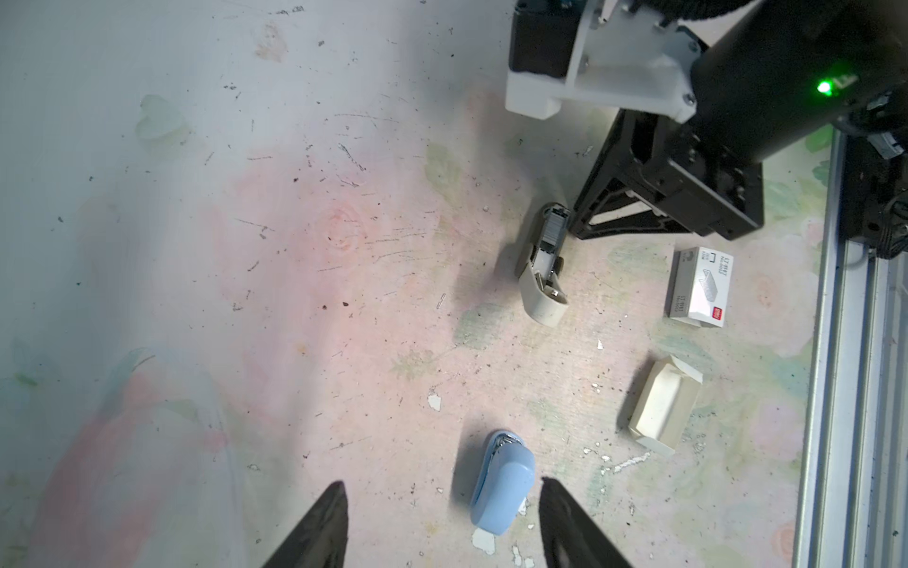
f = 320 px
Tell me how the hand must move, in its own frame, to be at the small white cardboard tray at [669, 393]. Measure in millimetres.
Move the gripper 178 millimetres right, 77 millimetres down and 129 millimetres forward.

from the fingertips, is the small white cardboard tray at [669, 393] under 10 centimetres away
no

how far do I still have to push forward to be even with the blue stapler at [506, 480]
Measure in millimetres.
Something like 75 millimetres.

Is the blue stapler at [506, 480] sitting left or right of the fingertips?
Right, I think.

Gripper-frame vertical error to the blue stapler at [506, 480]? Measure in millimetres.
The TCP, moving up or down in the tool frame to center on the blue stapler at [506, 480], needs to go 96 millimetres down.

